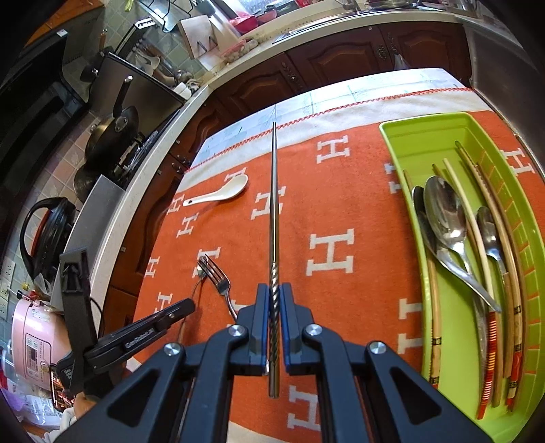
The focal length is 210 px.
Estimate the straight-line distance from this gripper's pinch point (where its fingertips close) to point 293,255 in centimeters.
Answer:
8.9

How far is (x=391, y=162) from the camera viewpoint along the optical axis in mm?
201

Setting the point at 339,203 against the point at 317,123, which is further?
the point at 317,123

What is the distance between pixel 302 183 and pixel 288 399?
23.9 centimetres

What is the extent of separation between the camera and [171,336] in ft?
0.820

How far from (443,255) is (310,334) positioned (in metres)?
0.132

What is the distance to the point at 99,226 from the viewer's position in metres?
0.381

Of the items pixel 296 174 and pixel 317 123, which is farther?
pixel 317 123

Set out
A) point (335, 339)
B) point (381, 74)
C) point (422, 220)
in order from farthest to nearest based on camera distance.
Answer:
point (381, 74) > point (422, 220) > point (335, 339)

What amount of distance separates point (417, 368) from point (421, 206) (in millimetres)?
131

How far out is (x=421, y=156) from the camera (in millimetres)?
178

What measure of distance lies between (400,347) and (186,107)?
0.824 meters

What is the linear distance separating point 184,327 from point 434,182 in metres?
0.329

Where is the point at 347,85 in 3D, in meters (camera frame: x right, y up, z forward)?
(0.154, 0.310, 0.331)

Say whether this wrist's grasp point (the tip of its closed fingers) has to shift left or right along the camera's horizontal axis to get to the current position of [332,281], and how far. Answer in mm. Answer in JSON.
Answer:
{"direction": "right", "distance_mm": 52}

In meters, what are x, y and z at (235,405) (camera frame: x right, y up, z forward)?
(-0.039, -0.177, 0.159)

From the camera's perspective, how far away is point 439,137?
0.513 ft

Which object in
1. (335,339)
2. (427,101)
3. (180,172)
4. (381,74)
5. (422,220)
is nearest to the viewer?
(335,339)

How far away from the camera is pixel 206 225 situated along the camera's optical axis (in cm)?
32.3

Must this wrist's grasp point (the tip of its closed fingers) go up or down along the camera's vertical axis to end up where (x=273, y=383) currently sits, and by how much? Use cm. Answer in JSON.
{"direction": "down", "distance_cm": 4.4}

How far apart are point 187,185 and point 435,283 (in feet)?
1.577

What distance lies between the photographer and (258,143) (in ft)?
1.191

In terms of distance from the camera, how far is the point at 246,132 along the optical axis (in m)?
0.426

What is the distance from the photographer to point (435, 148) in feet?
0.550

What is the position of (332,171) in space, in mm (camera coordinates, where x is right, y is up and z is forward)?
(72, 77, 240)

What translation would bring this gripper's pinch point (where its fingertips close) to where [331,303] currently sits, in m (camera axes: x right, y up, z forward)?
(0.049, -0.024, 0.041)

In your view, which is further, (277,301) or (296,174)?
(296,174)
